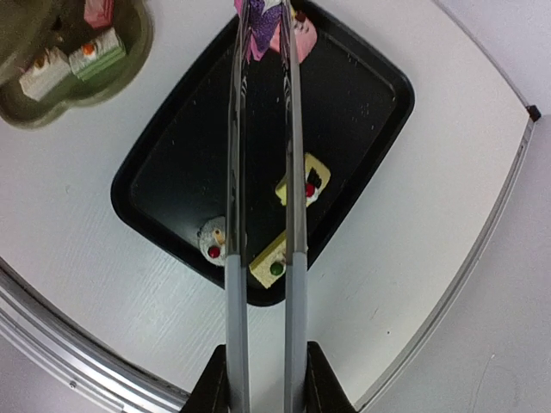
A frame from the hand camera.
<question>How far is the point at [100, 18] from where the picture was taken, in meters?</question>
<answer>Looking through the camera, the point at [100, 18] is about 0.268 meters away.</answer>
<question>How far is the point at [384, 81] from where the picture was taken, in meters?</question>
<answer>Looking through the camera, the point at [384, 81] is about 0.346 meters away.</answer>
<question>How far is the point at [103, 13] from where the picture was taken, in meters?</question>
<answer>Looking through the camera, the point at [103, 13] is about 0.265 meters away.</answer>
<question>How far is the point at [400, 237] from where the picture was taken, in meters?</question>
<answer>Looking through the camera, the point at [400, 237] is about 0.371 meters away.</answer>
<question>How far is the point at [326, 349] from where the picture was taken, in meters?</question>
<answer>Looking through the camera, the point at [326, 349] is about 0.376 meters away.</answer>
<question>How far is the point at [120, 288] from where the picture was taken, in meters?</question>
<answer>Looking through the camera, the point at [120, 288] is about 0.333 meters away.</answer>
